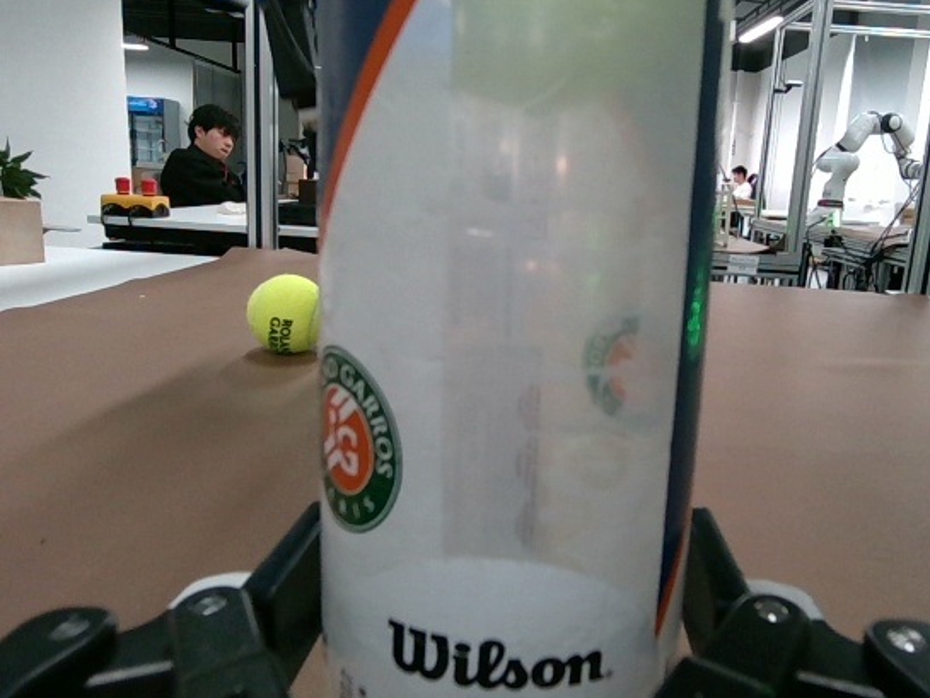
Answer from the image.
Alignment to the can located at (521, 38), two components please: lateral and vertical.
Answer: right: 0.6cm / up: 10.4cm
Looking at the gripper, is the tennis ball off to its left or its right?
Answer: left
Camera distance of the can?
Answer: about 8.9cm
Please tell me how far I should go up or down in the tool frame to center on the tennis ball.
Answer: up: 2.7cm
How far ahead of the fingertips, along the gripper's axis, is the tennis ball?
Answer: about 38.7cm
